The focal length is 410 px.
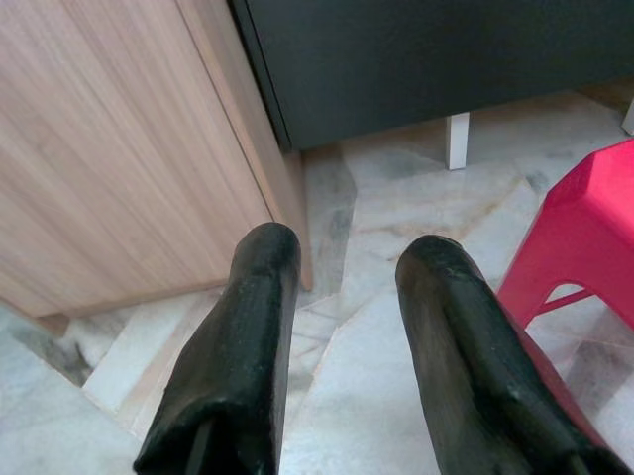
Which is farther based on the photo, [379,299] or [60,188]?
[379,299]

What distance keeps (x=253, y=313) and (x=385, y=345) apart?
66.8 centimetres

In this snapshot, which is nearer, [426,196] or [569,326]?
[569,326]

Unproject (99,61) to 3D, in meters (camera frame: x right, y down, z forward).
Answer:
(-0.236, -0.188, 0.433)

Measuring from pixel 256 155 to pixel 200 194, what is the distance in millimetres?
108

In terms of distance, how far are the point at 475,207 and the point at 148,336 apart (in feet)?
2.394

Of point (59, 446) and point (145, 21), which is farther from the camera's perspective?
point (59, 446)

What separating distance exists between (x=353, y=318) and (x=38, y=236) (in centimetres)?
53.8

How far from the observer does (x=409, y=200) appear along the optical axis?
0.904 m

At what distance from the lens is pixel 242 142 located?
526 mm

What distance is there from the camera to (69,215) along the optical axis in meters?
0.600

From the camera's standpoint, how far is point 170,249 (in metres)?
0.676

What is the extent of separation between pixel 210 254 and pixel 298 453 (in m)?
0.349

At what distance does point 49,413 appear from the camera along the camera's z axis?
0.748 meters

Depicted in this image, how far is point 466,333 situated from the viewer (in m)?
0.064

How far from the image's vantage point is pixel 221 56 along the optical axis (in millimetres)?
464

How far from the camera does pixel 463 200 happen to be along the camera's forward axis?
871mm

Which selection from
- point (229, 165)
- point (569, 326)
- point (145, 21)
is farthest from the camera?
point (569, 326)

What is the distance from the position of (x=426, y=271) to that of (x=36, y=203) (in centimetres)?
65.6

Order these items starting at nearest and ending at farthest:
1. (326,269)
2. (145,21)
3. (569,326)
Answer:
(145,21) < (569,326) < (326,269)

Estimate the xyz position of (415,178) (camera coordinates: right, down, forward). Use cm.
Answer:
(22.9, -13.3, 94.2)

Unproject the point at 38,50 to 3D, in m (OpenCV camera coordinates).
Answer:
(-0.293, -0.193, 0.420)

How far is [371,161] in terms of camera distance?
1.011 meters
